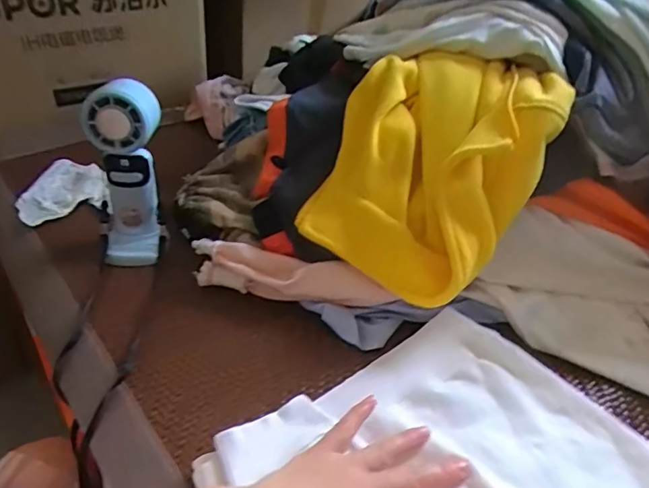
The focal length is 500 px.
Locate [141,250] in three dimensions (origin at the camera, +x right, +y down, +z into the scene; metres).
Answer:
(-0.187, 0.007, 0.511)

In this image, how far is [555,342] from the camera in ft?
1.499

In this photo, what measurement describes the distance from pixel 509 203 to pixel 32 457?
493 mm

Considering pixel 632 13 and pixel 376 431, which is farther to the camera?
pixel 632 13

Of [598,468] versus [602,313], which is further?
[602,313]

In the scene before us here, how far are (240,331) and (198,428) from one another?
0.095 metres

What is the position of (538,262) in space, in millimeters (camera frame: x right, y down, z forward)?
(211, 18, 493)

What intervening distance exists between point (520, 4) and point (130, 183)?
44.5cm

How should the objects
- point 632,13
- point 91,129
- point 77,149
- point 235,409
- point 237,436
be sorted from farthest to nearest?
point 77,149, point 632,13, point 91,129, point 235,409, point 237,436

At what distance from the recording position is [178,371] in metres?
0.413

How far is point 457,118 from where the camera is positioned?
470 mm

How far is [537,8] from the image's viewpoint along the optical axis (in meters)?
0.526

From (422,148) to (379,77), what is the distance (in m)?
0.096

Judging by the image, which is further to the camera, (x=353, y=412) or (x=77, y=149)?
(x=77, y=149)

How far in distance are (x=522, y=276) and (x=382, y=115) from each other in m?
0.208

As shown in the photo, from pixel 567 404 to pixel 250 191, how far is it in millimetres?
370

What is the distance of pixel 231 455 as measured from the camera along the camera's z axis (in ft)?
1.152

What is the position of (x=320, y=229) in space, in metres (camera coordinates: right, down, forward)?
(-0.003, -0.013, 0.464)

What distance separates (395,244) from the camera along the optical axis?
1.502ft

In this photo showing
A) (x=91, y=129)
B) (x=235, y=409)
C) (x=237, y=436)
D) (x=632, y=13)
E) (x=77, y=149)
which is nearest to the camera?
(x=237, y=436)

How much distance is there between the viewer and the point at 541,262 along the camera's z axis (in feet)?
1.618

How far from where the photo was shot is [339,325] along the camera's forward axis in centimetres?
45.7

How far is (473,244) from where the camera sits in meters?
0.433
